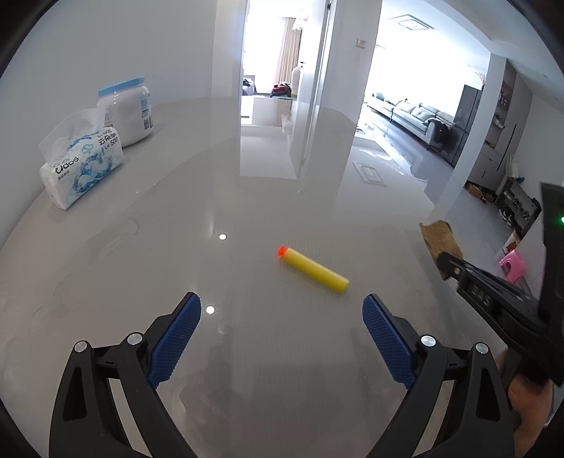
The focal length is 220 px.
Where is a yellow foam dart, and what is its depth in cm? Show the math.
Location: (312, 269)
Endpoints: (277, 250), (347, 288)
Span in the image = sqrt((347 - 277)^2 + (288 - 250)^2) = 80 px
Real span ≈ 7.2 cm
Depth = focal length * real span / span in the image = 220 * 7.2 / 80 = 19.8 cm
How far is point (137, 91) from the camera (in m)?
0.316
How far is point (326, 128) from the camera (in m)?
0.541
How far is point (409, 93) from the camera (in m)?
3.935
